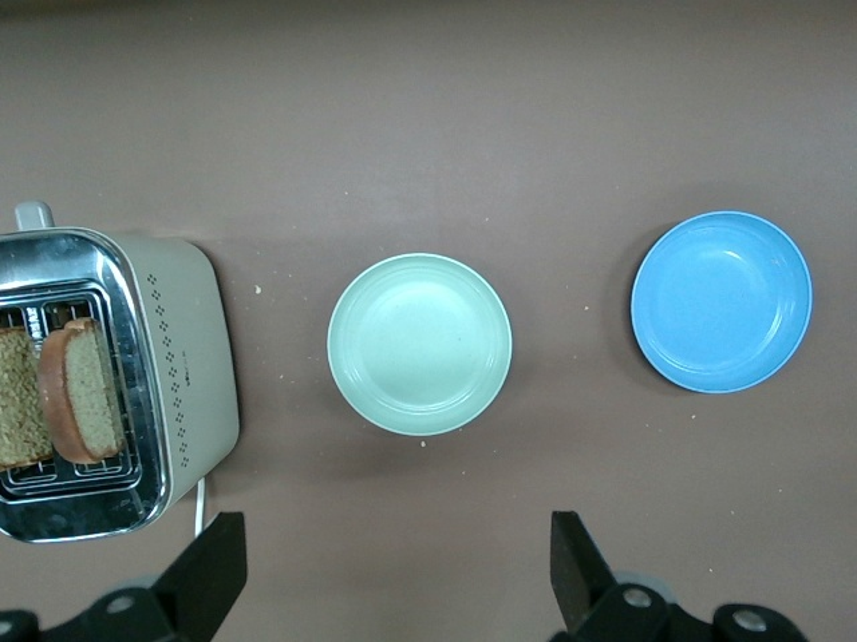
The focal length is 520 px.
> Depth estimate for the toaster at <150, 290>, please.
42.4 cm
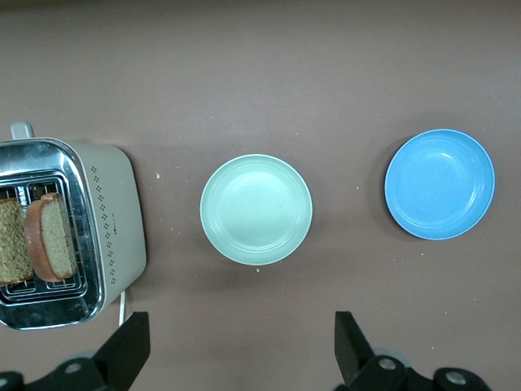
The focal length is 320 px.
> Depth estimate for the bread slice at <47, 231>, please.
36.9 cm
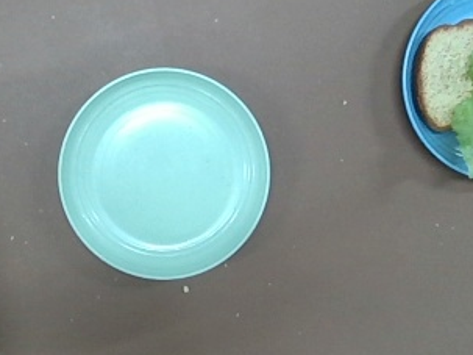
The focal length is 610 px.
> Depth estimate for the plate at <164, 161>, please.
58.5 cm
